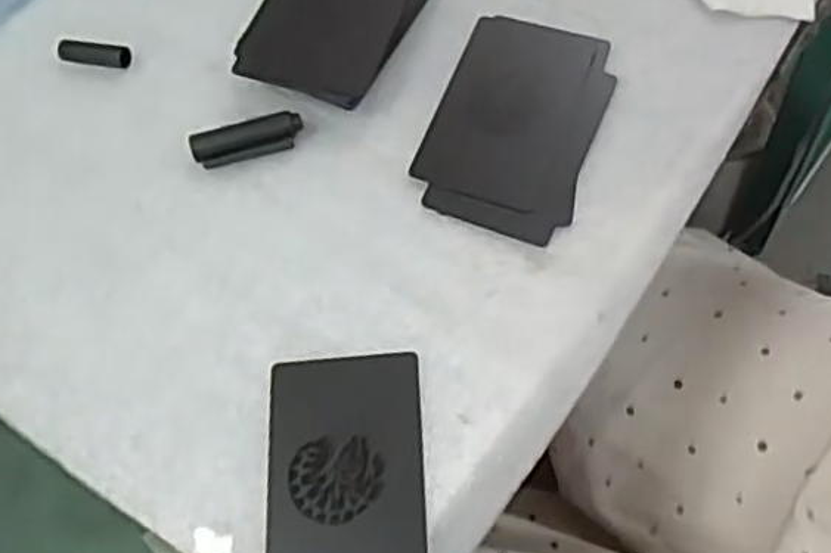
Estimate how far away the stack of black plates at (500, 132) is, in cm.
37.8
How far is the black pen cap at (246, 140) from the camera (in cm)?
37.8
